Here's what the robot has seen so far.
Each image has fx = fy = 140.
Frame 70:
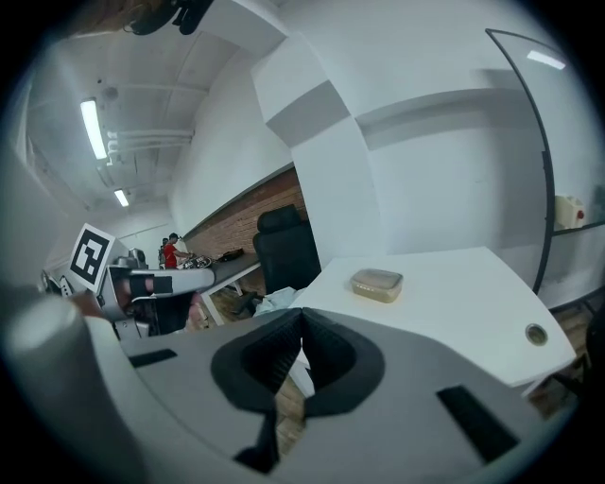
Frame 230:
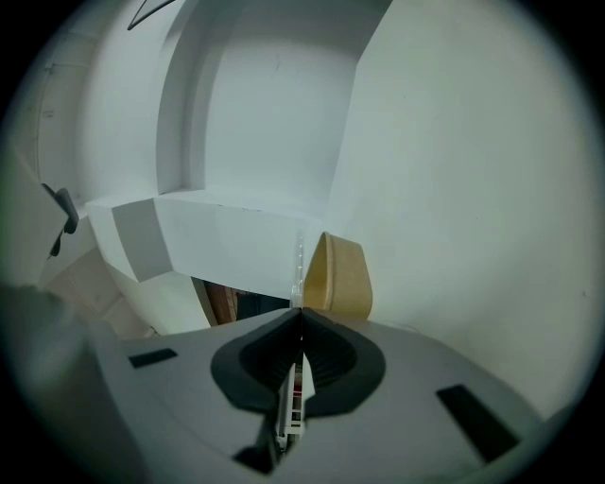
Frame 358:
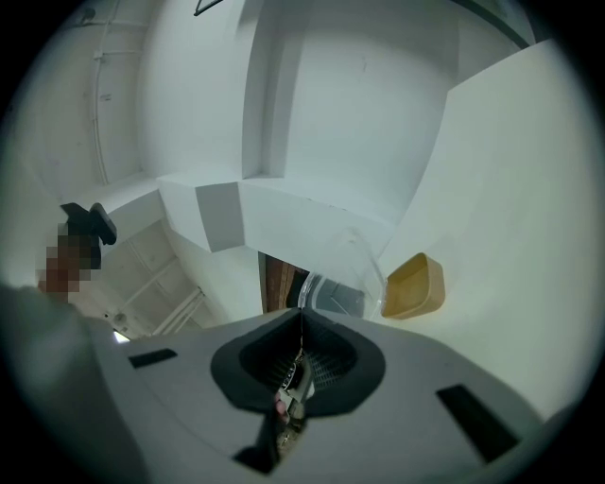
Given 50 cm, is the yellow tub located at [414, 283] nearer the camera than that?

yep

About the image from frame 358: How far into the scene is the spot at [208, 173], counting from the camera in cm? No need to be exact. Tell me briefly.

It's 69 cm away.

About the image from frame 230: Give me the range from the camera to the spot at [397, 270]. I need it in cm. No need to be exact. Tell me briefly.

Estimated at 10 cm.

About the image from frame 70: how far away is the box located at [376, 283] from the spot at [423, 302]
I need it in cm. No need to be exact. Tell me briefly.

Close to 15 cm.

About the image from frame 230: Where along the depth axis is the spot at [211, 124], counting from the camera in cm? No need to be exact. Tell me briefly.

Estimated at 46 cm.

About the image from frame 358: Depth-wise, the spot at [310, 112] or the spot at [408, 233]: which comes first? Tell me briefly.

That would be the spot at [408, 233].

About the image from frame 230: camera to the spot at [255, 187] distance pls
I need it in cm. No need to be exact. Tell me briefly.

It's about 58 cm away.

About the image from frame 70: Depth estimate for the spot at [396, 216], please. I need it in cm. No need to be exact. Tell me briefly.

Depth: 72 cm.

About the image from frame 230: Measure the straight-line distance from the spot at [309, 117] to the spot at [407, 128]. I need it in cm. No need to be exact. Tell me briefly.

52 cm

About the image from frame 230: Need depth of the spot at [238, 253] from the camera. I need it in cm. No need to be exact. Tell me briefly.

Depth: 53 cm.

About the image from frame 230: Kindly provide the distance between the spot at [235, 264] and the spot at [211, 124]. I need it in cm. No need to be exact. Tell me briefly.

Best guess: 62 cm.

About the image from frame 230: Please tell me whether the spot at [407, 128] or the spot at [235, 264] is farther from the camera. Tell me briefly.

The spot at [235, 264] is deeper.

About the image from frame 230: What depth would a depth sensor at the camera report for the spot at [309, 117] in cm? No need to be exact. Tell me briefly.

45 cm or so.

